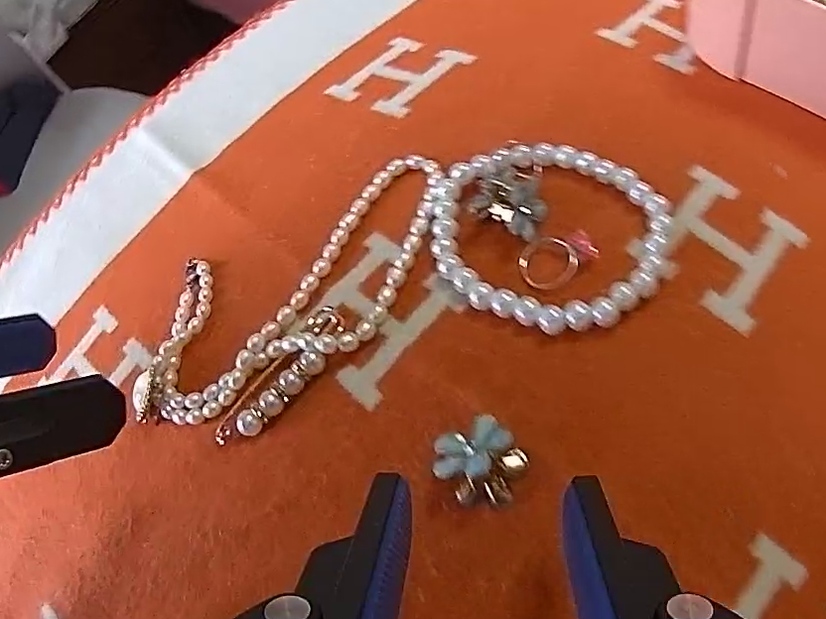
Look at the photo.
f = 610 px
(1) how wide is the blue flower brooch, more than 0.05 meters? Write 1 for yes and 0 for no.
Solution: 0
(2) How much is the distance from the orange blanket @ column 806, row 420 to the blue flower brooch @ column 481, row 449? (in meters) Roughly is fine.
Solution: ~0.09 meters
